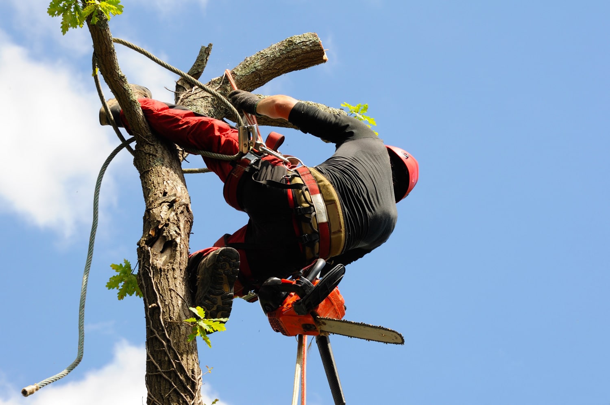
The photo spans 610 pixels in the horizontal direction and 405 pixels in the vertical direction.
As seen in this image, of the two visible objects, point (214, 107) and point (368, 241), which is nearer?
point (368, 241)

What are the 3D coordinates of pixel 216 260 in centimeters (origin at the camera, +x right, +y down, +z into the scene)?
(-42, 28, 615)

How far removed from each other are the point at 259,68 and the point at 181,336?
16.2 ft

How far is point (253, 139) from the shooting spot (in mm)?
7090

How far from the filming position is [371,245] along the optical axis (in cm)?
779

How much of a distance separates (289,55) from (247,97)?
8.74 feet

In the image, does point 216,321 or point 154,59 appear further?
point 154,59

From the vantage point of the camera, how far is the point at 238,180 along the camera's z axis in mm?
7090

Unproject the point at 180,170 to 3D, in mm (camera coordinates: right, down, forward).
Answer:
(-713, -187, 7484)

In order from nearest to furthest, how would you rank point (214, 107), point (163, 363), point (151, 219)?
point (163, 363)
point (151, 219)
point (214, 107)

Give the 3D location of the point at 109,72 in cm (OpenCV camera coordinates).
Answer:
(-105, -69, 696)

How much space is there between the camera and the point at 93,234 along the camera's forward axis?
7.26 metres

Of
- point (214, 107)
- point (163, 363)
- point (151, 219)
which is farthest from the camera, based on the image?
point (214, 107)

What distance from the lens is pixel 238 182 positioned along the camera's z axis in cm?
709

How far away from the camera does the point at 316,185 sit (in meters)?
6.92

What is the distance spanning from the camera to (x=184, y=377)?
18.2ft

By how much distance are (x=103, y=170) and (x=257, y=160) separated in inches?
42.2

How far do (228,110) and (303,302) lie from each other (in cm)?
368

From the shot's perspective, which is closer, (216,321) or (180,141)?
(216,321)

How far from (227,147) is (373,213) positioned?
89 centimetres

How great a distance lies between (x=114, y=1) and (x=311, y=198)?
143 cm

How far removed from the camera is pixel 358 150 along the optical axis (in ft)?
24.5

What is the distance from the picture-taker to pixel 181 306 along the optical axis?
5934 mm
